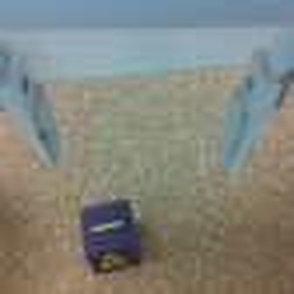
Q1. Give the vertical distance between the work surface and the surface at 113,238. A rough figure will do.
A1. 3 centimetres

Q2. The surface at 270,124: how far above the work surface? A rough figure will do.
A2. 0 centimetres

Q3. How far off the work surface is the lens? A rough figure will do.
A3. 26 centimetres

